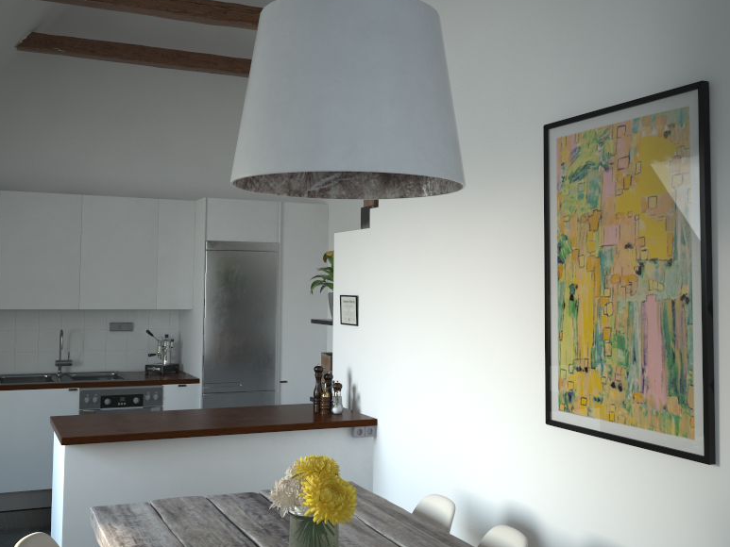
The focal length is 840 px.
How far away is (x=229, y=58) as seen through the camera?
7105 mm

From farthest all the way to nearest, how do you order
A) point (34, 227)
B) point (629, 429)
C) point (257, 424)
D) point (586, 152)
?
point (34, 227), point (257, 424), point (586, 152), point (629, 429)

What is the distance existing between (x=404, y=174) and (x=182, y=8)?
3.48m

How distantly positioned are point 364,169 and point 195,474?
2.71 m

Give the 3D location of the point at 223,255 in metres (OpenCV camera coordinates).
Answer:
(-1.14, -0.15, 6.72)

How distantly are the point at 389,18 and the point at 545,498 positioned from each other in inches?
79.9

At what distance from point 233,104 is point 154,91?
717mm

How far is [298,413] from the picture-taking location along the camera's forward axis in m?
4.90

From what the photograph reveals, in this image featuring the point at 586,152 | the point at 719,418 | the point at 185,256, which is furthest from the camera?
the point at 185,256

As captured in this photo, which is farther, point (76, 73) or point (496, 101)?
point (76, 73)

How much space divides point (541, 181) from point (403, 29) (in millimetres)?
1317

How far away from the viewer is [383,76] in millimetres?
2204

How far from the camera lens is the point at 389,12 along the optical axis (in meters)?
2.24

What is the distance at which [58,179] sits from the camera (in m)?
6.94

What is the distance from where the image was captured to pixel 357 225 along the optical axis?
6.59 metres

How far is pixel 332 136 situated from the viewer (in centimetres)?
216

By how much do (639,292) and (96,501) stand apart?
280 centimetres

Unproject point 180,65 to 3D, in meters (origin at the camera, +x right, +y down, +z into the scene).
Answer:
(-1.54, -1.74, 6.93)

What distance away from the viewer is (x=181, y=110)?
7.37 meters

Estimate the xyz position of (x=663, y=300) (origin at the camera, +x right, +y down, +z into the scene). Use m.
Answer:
(0.97, 0.09, 2.75)

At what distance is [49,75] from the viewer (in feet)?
22.7

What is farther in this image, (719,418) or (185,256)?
(185,256)

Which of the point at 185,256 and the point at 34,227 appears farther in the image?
the point at 185,256
